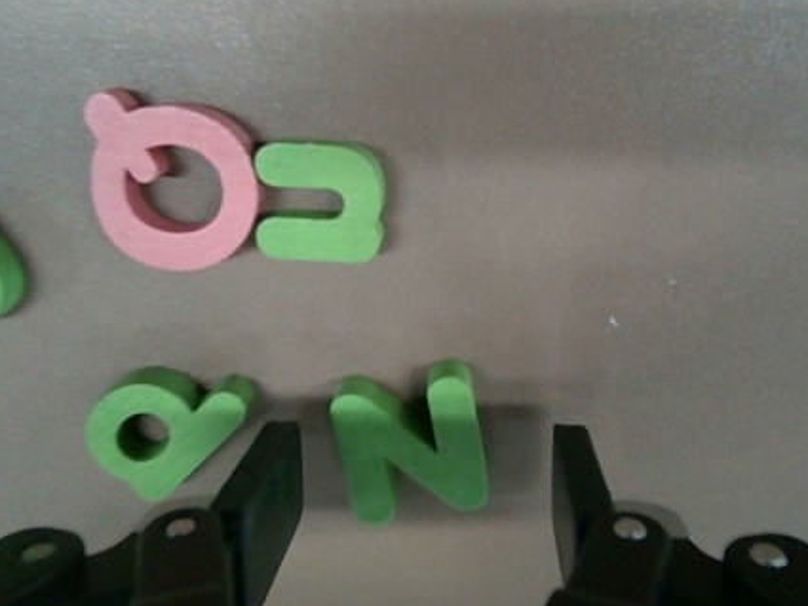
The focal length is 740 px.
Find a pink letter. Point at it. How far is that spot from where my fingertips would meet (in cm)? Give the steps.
Where the fingertips would meet: pixel (423, 487), depth: about 16.4 cm
Pink letter: pixel (132, 133), depth: about 13.9 cm
Ahead = object depth - fingertip depth = 13.9 - 16.4 = -2.5 cm
Right of the fingertips: about -5.3 cm
Down from the fingertips: about -7.6 cm
Straight-line distance = sqrt(ahead^2 + right^2 + down^2) = sqrt((-2.5)^2 + (-5.3)^2 + (-7.6)^2) = 9.6 cm
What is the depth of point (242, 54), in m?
0.143
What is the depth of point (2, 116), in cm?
14.4
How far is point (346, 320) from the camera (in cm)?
15.7
